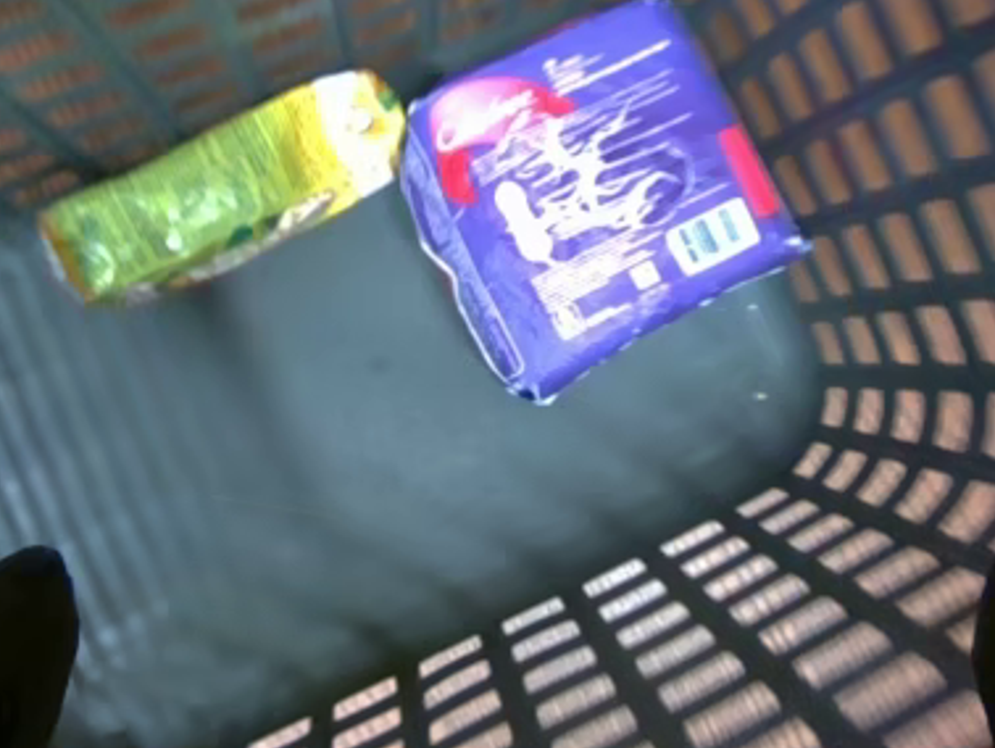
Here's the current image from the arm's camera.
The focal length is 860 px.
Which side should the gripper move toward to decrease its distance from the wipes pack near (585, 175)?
right

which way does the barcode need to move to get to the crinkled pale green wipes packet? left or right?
left

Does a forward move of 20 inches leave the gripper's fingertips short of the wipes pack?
No

